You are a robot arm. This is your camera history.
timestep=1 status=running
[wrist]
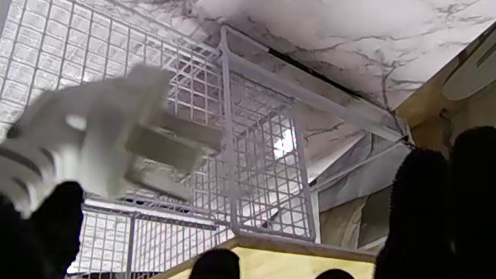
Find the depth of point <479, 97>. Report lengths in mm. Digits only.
727
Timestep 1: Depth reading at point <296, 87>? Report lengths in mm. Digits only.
405
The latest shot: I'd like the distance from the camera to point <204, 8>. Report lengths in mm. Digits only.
353
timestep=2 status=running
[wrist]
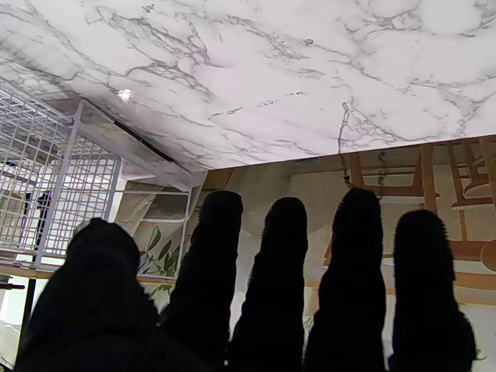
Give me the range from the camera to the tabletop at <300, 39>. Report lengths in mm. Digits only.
236
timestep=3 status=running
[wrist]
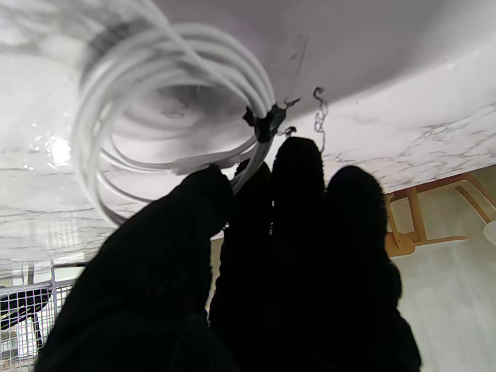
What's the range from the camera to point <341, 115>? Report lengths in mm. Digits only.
129
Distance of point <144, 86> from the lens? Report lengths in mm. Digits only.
78
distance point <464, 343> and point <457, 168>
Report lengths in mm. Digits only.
395
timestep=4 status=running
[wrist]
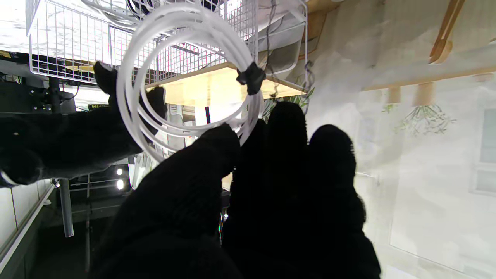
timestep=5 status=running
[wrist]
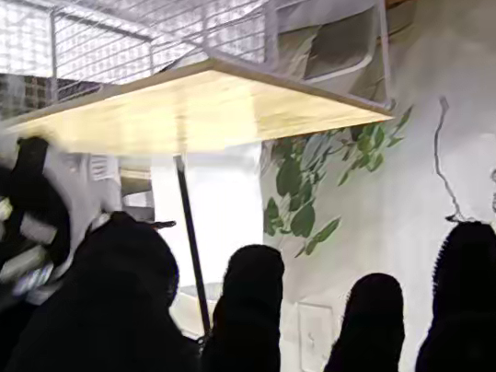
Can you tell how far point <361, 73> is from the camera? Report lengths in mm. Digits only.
860
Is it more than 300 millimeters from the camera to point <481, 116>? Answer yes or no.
yes
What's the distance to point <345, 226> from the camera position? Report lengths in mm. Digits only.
820
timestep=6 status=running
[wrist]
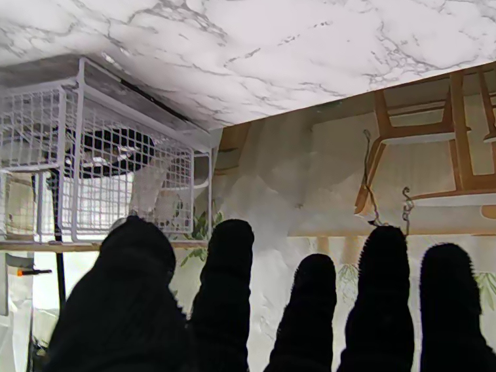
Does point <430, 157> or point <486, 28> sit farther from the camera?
point <430, 157>
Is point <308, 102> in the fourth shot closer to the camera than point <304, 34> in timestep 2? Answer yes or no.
no
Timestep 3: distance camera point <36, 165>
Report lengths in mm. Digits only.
111
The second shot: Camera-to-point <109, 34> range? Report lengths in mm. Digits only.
256
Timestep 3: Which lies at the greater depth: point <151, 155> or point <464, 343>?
point <464, 343>
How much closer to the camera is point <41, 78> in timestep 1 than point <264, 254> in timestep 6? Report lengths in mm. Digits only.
317
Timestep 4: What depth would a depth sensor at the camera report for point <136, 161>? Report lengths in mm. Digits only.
2976
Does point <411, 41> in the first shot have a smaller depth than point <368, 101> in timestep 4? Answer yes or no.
yes
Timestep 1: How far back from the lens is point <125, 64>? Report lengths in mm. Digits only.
402
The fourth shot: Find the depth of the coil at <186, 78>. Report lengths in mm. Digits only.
317
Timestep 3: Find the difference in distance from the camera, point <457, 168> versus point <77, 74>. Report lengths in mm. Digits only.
268
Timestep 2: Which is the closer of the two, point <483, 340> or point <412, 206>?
point <483, 340>
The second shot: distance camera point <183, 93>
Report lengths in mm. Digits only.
328
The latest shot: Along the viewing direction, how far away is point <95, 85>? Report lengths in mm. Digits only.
412
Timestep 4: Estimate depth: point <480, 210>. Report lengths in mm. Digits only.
359
